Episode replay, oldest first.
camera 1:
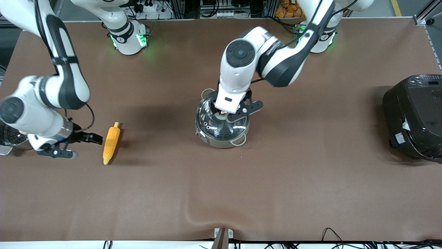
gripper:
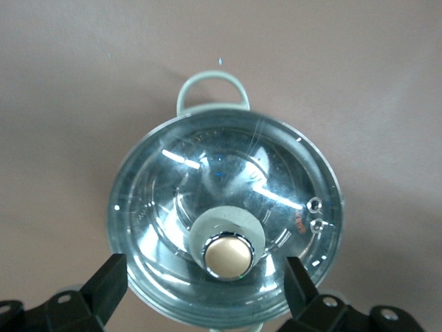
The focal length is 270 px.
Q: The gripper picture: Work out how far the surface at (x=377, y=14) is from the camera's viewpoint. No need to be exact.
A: 14 inches
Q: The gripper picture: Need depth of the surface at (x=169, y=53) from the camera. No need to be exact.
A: 14 inches
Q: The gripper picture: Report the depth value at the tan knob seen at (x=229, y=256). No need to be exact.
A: 9 inches
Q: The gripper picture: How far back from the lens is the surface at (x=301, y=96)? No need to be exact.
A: 15 inches
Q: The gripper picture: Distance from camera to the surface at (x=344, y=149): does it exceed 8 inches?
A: yes
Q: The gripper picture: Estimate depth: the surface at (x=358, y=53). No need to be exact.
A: 14 inches
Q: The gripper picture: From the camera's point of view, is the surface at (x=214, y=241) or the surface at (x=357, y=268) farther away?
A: the surface at (x=357, y=268)
